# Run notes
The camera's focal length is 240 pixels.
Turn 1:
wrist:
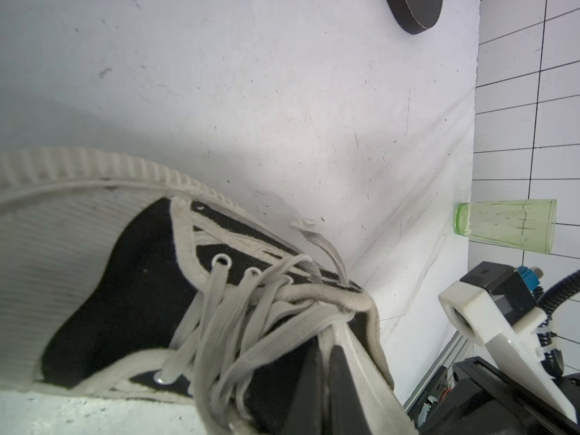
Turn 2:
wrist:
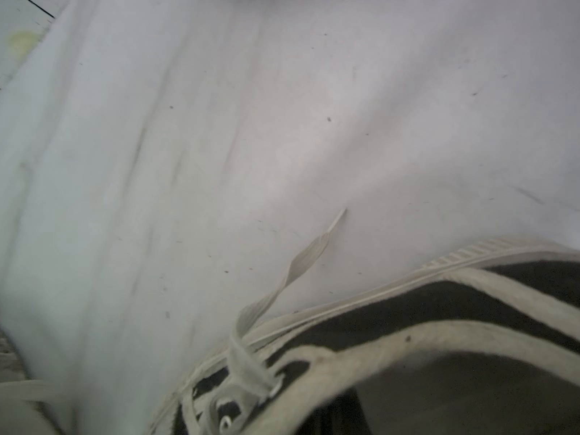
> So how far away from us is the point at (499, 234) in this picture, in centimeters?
I'd estimate 10.9 cm.
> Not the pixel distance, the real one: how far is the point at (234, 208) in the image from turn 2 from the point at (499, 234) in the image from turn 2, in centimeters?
Around 14.3 cm, point to point.
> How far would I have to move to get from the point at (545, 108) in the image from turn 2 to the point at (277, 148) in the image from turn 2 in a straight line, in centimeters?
About 13.9 cm.
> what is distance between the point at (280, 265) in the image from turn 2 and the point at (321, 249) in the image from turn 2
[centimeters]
That's roughly 2.6 cm.
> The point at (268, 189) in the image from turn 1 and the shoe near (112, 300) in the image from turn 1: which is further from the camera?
The point at (268, 189) in the image from turn 1 is farther.
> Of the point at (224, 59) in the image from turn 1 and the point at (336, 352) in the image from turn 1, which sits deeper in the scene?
I think the point at (224, 59) in the image from turn 1.
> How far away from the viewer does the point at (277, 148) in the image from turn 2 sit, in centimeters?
Around 14.5 cm.
